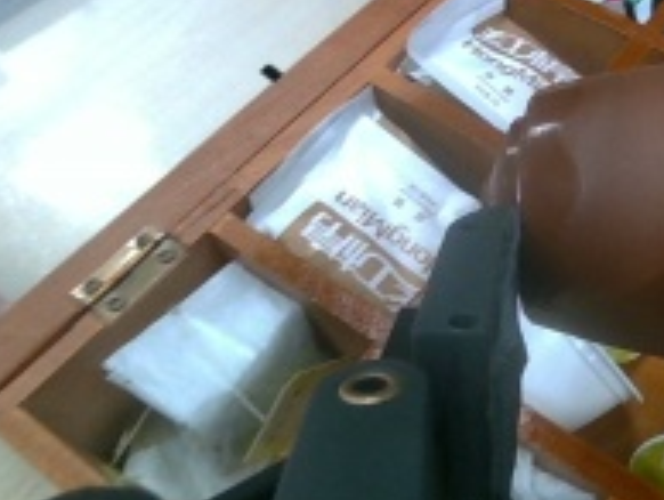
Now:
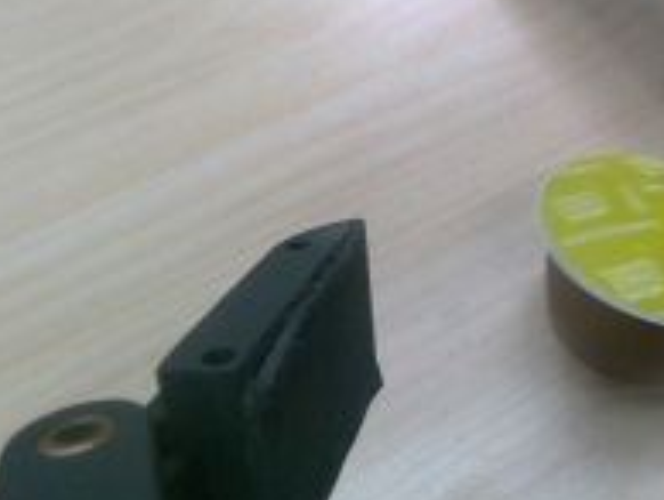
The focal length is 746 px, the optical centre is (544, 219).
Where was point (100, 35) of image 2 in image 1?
out of view
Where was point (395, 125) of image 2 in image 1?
out of view
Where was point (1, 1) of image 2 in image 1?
out of view
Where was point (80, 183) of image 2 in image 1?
out of view
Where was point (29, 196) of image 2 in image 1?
out of view
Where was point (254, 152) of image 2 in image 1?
out of view
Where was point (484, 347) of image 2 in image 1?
out of view
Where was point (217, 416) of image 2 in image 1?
on the gripper
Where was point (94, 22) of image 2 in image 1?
out of view
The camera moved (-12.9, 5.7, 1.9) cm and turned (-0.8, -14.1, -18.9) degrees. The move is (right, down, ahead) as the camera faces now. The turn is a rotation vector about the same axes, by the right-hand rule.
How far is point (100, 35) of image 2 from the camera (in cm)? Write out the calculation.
In image 1: out of view, so can't triangulate
Depth by eye: about 22.1 cm
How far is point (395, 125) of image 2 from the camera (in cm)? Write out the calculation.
In image 1: out of view, so can't triangulate
Depth by eye: about 20.7 cm
